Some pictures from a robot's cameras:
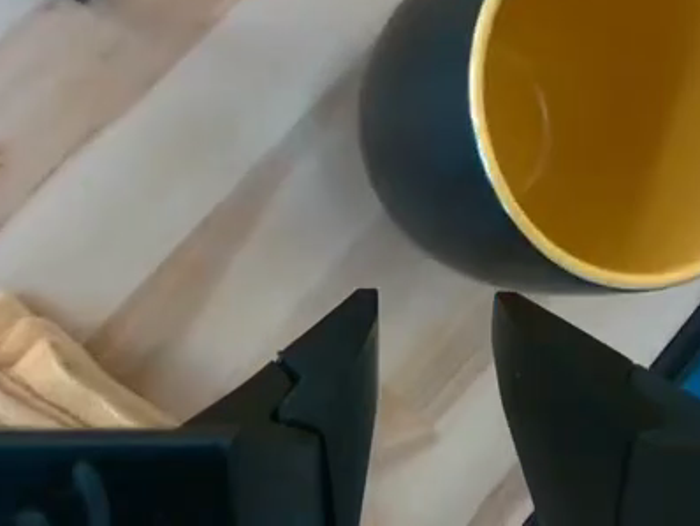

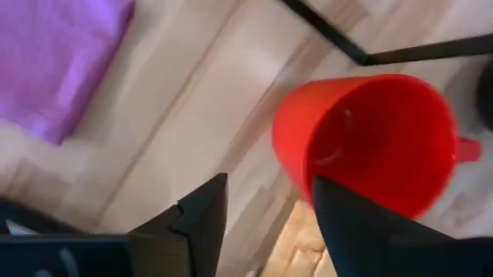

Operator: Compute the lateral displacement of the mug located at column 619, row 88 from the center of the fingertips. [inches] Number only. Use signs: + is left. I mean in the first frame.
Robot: -2.4
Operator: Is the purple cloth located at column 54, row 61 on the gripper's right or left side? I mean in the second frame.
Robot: left
